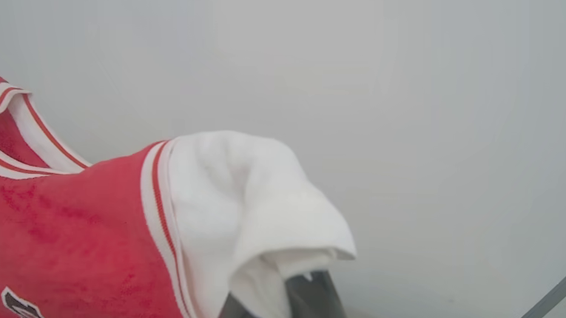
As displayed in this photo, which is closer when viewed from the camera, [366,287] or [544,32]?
[544,32]

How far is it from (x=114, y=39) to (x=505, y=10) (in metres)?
0.498

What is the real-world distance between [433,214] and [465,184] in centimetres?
6.5

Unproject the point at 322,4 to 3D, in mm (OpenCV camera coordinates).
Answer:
(45, -174, 420)

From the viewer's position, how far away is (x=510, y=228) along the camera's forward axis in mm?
494

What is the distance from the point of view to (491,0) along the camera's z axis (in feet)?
1.200

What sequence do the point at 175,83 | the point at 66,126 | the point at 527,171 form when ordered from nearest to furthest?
1. the point at 527,171
2. the point at 175,83
3. the point at 66,126

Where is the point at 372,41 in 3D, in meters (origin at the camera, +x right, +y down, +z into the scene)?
(0.102, -0.134, 0.425)

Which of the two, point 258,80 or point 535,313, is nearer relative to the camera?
point 258,80

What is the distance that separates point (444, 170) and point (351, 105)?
14.8 centimetres

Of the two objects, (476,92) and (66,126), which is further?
(66,126)

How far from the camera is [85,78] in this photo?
59.5cm

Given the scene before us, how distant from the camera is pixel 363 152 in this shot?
19.79 inches

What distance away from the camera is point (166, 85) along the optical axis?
54.9 cm

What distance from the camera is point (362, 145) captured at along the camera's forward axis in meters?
0.499

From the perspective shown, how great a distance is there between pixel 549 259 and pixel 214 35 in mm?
543

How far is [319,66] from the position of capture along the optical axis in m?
0.459

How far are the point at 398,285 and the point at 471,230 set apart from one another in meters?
0.164

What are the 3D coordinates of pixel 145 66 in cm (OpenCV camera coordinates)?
(-20.5, -13.8, 54.4)

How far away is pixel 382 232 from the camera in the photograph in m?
0.564

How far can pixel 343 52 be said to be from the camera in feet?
1.447

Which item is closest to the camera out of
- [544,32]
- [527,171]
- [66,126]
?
[544,32]

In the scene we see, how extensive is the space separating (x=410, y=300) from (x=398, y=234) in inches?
5.70
